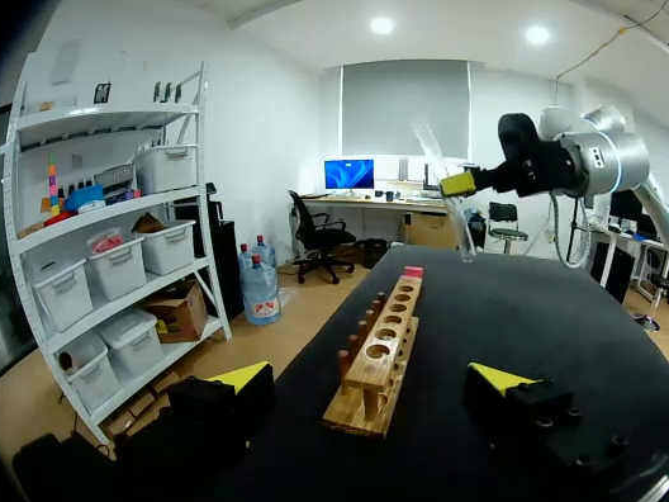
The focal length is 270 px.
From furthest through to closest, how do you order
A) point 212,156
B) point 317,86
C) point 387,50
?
point 317,86, point 387,50, point 212,156

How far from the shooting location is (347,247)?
3.168 m

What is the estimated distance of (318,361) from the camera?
351mm

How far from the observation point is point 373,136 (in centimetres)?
284.0

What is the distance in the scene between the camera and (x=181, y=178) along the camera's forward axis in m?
1.223

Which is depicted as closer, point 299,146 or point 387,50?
point 387,50

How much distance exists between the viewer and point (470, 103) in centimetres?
220.0

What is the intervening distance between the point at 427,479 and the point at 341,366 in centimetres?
14.9

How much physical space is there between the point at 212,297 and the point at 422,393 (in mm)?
1603

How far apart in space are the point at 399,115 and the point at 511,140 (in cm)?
273.7

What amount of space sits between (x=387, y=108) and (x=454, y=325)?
2.850 m

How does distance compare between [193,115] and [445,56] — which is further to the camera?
[445,56]

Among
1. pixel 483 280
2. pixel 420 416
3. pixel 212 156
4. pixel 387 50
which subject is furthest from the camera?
pixel 387 50

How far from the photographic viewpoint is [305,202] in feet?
9.335

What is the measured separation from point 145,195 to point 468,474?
157.0cm

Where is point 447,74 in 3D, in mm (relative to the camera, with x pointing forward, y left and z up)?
(2191, -1116, 1912)

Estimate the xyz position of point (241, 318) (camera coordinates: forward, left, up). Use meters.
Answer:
(1.893, 0.715, -0.497)

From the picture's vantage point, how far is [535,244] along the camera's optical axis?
7.708 feet

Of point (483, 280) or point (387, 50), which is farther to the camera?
point (387, 50)

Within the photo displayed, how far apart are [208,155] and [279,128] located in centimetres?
91.7

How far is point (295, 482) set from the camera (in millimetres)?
173

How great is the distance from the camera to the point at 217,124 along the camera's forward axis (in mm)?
1895

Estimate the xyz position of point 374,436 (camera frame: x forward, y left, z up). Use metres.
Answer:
(0.222, -0.035, -0.188)
